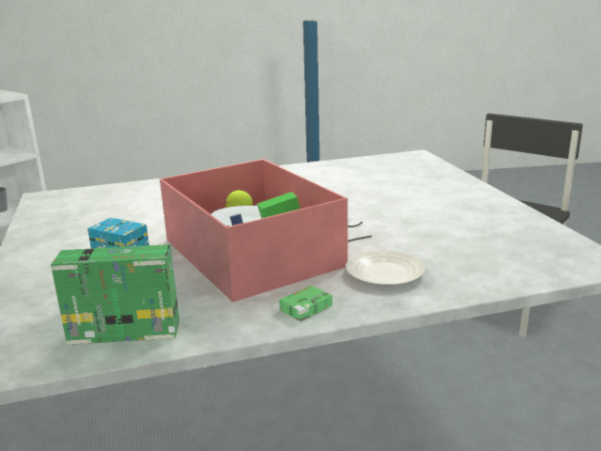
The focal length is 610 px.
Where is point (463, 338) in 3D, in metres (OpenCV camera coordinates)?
(0.701, 0.487, 2.625)

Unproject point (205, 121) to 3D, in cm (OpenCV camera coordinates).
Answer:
(-69.5, -75.7, 445.2)

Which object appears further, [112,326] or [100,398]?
[100,398]

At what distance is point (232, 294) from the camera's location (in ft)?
4.221

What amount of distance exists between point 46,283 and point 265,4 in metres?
3.268

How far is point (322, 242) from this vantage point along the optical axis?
137.2 cm

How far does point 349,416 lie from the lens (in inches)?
85.95

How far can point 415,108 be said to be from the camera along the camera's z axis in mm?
4595

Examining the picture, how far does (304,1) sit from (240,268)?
3.373 m

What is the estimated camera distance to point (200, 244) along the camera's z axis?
1388mm

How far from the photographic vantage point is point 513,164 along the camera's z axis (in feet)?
15.939

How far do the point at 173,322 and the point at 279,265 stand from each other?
10.93 inches

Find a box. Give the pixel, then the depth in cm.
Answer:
(279, 205), 142.4 cm

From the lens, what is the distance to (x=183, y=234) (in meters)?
1.478

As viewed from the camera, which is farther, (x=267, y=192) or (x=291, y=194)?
(x=267, y=192)

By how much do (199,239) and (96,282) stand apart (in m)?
0.315

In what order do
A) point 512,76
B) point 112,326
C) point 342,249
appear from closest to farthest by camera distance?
point 112,326
point 342,249
point 512,76

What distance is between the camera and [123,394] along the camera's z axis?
234.0 centimetres
